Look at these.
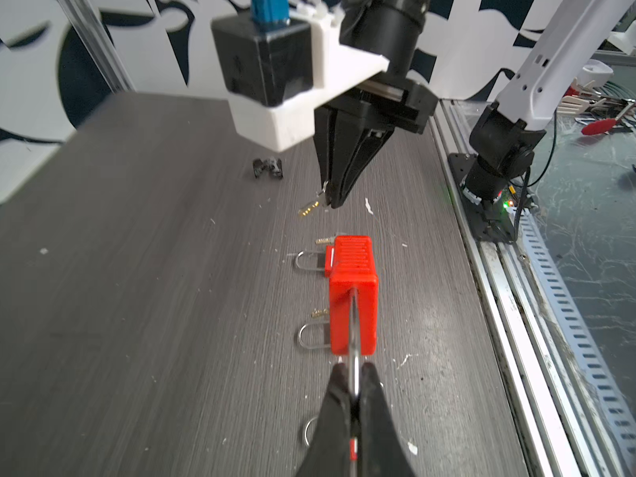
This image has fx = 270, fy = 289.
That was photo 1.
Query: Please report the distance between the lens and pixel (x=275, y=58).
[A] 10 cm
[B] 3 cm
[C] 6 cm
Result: A
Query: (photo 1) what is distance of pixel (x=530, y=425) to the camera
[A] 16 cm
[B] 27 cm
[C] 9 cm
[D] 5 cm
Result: B
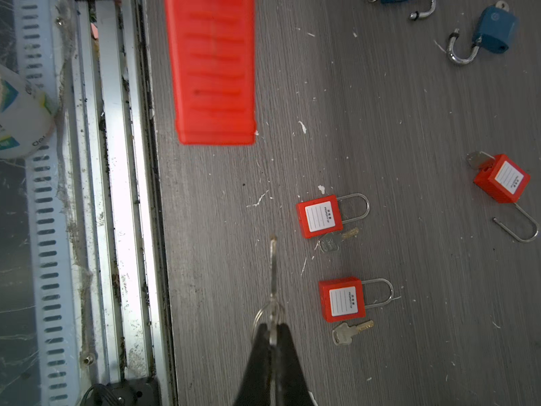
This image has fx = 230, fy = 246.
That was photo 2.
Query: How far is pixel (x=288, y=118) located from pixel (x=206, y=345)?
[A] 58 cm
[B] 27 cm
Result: B
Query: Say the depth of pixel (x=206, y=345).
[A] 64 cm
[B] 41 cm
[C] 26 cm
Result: C
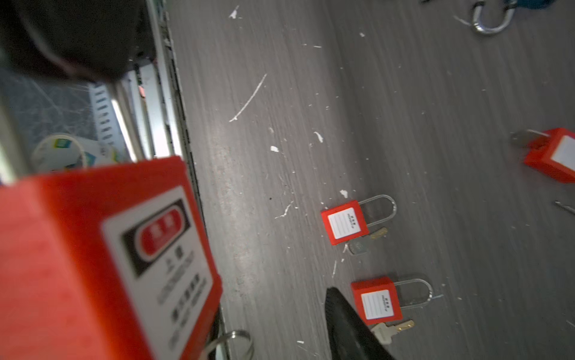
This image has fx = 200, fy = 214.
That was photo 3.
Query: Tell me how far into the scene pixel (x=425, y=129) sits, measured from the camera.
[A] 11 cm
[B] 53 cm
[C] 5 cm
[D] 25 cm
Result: D
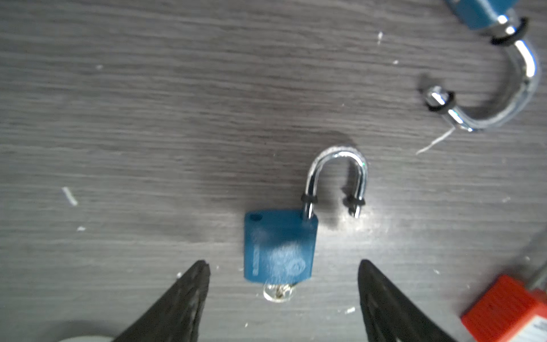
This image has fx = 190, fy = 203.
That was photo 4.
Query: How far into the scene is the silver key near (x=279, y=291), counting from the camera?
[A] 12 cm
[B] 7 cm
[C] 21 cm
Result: A
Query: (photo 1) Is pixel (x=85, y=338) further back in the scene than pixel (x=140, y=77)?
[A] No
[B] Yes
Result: A
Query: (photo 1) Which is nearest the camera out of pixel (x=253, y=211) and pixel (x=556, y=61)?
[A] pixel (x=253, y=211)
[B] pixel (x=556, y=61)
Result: B
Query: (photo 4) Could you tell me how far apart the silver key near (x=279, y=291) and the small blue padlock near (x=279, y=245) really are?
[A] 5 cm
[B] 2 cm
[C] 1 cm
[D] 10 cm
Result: A
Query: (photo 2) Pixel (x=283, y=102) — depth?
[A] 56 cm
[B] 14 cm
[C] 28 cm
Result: C
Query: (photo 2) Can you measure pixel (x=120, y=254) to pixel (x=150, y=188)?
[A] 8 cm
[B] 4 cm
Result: A
